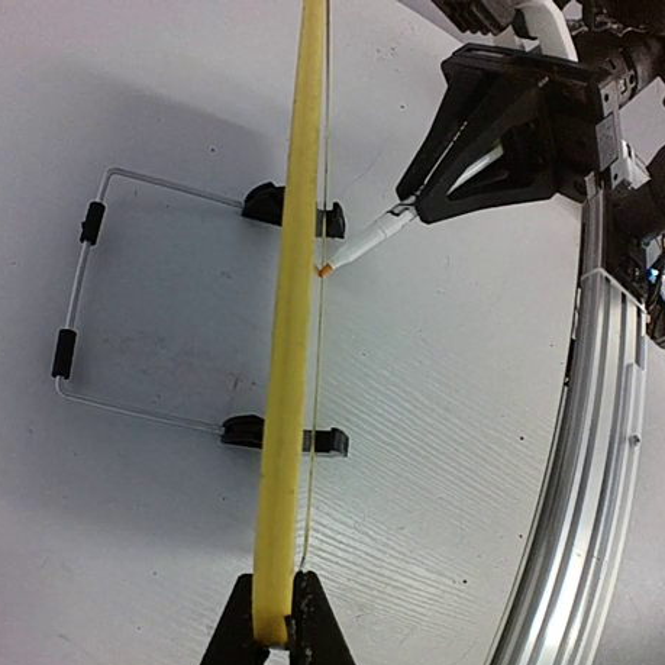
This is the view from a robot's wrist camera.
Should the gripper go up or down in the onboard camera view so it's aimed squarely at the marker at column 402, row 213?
up
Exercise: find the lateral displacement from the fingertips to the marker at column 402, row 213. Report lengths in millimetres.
right by 54
